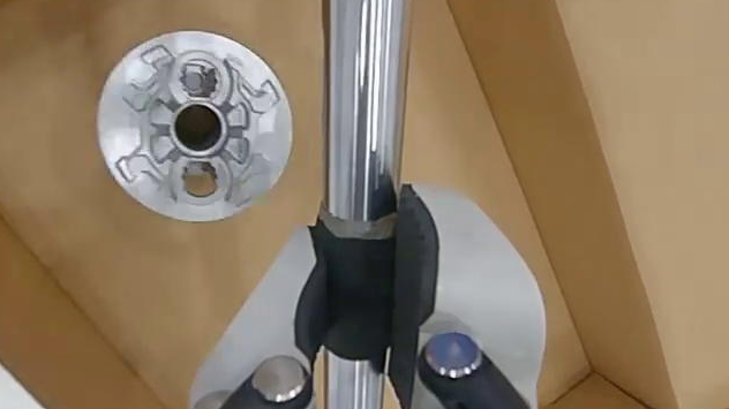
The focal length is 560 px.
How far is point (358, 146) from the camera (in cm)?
10.3
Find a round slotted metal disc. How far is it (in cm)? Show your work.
Pixel: (192, 114)
Edge pixels: (97, 126), (291, 126)
Apparent span = 291 - 97 = 194 px
Actual span ≈ 5.9 cm
Distance from the camera = focal length × actual span / apparent span = 560 × 5.9 / 194 = 17.0 cm
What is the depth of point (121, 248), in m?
0.23
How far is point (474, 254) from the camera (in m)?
0.10
